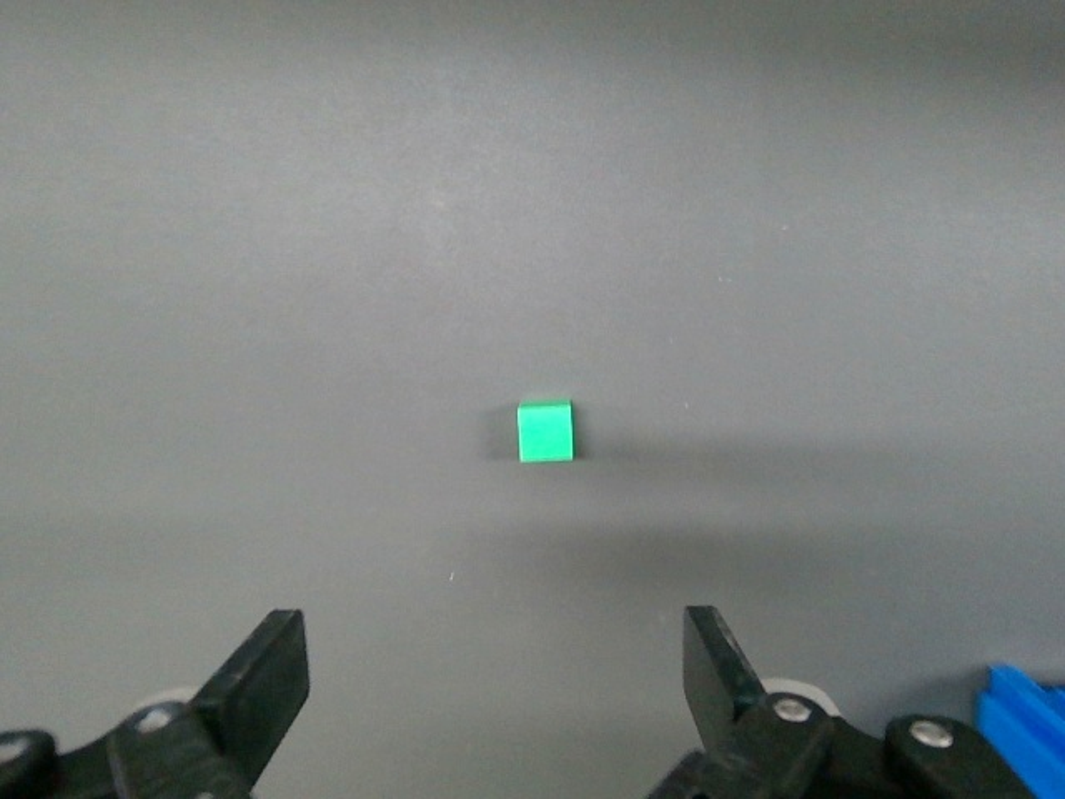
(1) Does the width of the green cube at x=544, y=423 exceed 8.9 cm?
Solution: no
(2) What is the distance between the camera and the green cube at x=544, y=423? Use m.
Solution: 0.429 m
